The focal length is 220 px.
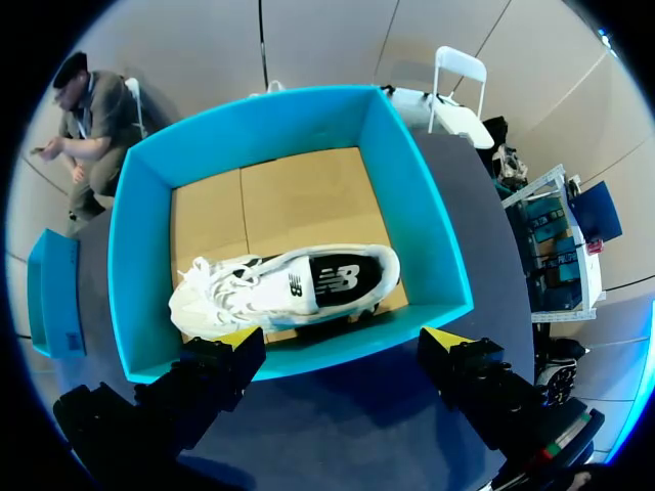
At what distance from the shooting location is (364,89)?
0.228 m

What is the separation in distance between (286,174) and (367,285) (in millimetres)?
218

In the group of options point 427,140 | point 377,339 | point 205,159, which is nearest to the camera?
point 377,339

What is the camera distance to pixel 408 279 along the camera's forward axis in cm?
29.2

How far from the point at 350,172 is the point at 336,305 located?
0.720ft

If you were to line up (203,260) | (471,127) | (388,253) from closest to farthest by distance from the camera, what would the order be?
(388,253) < (203,260) < (471,127)

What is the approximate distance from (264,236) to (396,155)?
0.214m

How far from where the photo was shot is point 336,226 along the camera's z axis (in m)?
0.320

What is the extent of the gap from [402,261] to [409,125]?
1.641m

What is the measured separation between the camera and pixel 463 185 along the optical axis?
386 millimetres

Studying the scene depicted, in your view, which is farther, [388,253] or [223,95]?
[223,95]

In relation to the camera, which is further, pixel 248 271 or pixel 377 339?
pixel 248 271

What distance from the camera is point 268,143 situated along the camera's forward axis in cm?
28.8

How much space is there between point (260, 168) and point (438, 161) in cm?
34.8

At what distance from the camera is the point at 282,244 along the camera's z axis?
0.303 m

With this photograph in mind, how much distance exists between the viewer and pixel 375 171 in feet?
1.036

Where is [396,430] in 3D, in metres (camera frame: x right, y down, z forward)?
(0.090, 0.295, 0.256)

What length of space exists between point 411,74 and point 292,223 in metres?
1.853

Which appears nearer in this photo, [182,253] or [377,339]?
[377,339]

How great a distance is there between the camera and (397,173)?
256 millimetres

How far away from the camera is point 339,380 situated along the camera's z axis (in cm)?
27.0

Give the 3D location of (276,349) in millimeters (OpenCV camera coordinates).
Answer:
(-75, 112, 222)

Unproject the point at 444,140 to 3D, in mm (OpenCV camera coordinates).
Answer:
(237, -257, 410)
